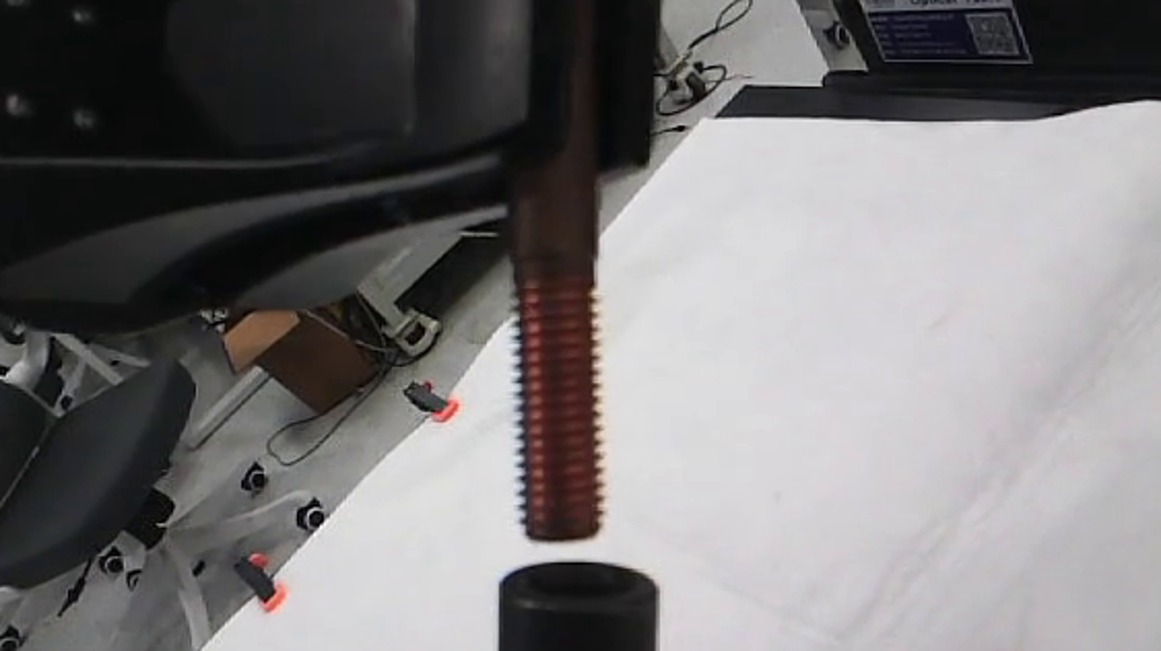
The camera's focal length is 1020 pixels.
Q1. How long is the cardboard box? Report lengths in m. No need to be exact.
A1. 0.3

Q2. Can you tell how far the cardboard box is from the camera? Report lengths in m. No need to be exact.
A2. 2.2

